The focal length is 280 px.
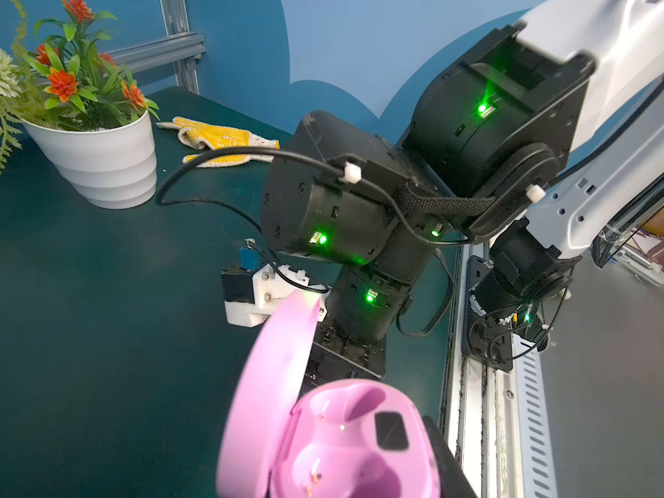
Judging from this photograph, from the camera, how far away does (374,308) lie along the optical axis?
19.5cm

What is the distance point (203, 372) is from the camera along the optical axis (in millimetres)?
300

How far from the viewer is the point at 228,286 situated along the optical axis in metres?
0.228

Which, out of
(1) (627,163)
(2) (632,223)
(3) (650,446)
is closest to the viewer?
(1) (627,163)

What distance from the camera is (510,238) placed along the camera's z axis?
342 mm

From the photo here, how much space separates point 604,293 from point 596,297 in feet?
0.097

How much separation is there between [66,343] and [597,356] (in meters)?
0.709

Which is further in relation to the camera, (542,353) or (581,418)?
(542,353)

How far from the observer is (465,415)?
314 mm

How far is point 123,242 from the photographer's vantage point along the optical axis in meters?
0.394

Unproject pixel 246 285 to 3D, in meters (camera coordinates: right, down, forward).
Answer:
(-0.067, 0.028, 0.224)

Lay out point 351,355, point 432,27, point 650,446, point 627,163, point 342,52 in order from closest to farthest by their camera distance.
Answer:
point 351,355
point 627,163
point 650,446
point 432,27
point 342,52

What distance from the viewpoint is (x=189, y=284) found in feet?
1.211

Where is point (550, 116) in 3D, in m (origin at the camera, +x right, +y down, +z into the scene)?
(0.106, -0.060, 0.136)

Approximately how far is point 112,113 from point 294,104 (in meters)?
0.392

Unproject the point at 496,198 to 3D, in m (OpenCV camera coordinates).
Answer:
(0.088, -0.025, 0.148)

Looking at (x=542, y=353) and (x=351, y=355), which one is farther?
(x=542, y=353)

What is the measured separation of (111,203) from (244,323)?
31.6 centimetres

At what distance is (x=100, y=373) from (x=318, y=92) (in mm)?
600

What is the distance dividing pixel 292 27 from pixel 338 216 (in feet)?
1.992

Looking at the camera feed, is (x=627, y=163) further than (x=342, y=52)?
No

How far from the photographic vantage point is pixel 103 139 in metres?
0.352

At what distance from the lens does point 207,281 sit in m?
0.376
